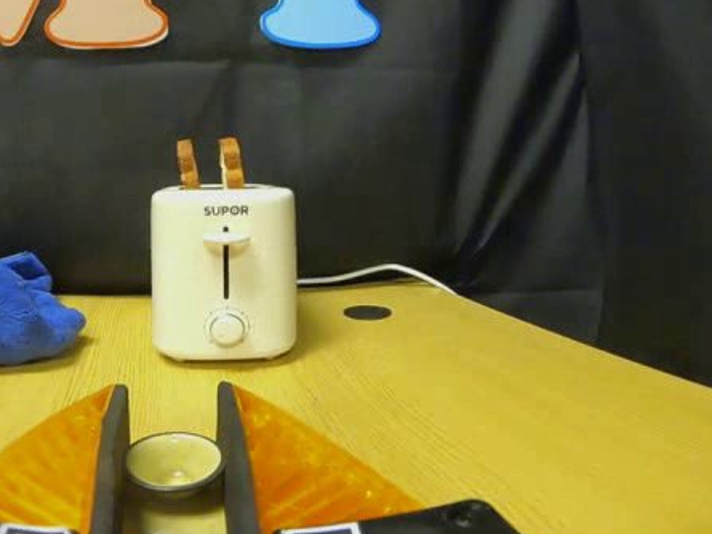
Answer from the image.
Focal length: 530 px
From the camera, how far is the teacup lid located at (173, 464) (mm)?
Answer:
115 mm
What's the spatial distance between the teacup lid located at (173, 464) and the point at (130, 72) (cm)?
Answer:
60.4 cm
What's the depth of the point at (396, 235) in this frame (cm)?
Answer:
75.1 cm
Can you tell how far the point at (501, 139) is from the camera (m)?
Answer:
0.721 m
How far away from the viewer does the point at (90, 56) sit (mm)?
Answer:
530 mm
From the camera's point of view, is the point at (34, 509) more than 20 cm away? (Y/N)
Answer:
N
